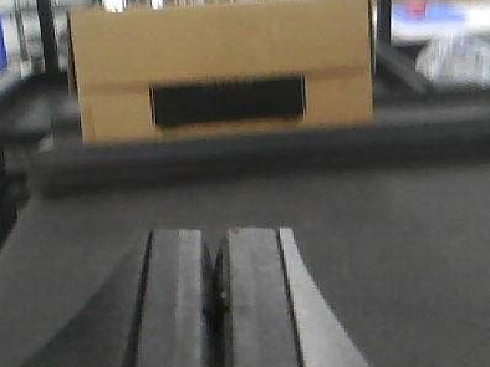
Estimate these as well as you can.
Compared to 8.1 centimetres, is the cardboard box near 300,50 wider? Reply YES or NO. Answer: YES.
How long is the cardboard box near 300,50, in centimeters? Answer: About 44.7 centimetres.
